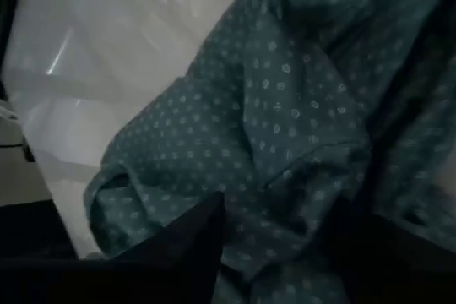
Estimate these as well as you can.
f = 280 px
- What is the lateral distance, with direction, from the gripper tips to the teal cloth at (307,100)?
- Right by 1.4 cm.
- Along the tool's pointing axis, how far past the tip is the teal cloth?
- 2.0 cm.
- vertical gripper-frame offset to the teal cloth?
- Up by 3.6 cm.
